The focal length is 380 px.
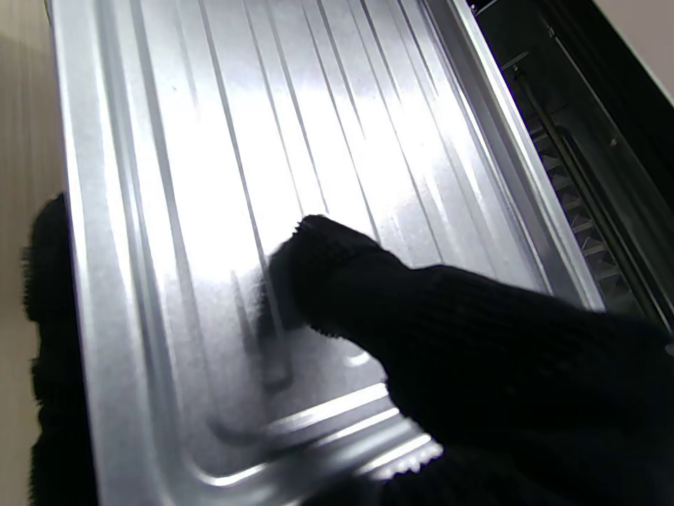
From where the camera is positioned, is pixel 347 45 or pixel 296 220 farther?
pixel 347 45

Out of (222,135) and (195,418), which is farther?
(222,135)

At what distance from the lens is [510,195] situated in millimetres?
192

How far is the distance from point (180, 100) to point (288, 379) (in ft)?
0.29

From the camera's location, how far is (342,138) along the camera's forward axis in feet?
0.49

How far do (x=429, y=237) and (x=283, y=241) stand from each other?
0.07 meters

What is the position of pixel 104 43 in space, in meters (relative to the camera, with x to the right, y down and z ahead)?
(-0.063, -0.057, 0.099)

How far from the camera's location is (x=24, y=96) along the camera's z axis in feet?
0.49

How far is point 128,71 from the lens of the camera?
10.6 centimetres

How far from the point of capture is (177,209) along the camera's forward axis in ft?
0.34

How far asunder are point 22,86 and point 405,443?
0.20 m

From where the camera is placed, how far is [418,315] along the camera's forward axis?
7.2cm

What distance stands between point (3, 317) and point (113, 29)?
0.10 meters

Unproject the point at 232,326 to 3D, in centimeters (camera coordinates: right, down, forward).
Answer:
(-2.8, 2.0, 10.2)

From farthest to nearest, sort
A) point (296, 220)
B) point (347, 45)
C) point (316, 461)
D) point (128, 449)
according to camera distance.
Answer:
point (347, 45)
point (296, 220)
point (316, 461)
point (128, 449)

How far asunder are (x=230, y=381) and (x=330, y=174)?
80mm

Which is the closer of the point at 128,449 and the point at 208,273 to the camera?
the point at 128,449

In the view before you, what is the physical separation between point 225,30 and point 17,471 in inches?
6.18

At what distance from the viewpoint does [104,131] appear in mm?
89

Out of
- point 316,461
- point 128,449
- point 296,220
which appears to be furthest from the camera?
point 296,220

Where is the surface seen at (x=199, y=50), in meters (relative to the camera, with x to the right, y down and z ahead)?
(-0.046, -0.068, 0.126)

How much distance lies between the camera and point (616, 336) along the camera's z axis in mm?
58

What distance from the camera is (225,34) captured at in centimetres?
13.5
